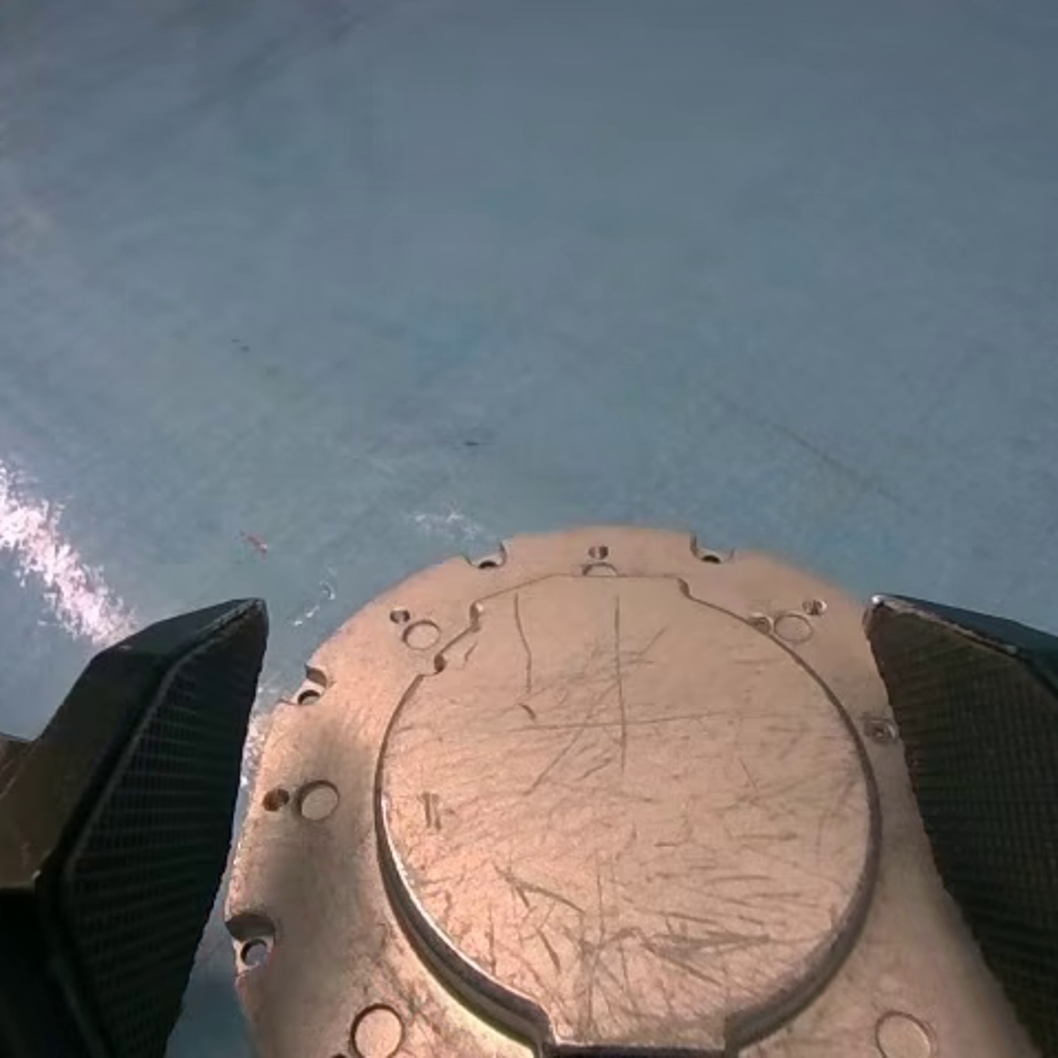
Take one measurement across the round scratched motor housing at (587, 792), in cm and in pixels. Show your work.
Actual span ≈ 7.4 cm
Opposite edges: (254, 792), (907, 792)
Apparent span = 907 − 254 = 653 px
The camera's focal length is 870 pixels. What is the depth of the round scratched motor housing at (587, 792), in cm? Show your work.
Depth = focal length × actual span / apparent span = 870 × 7.4 / 653 = 9.9 cm
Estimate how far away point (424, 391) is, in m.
0.247
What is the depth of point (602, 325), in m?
0.249
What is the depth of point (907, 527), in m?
0.182
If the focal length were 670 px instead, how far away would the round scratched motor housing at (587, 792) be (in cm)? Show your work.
Depth = focal length × actual span / apparent span = 670 × 7.4 / 653 = 7.6 cm
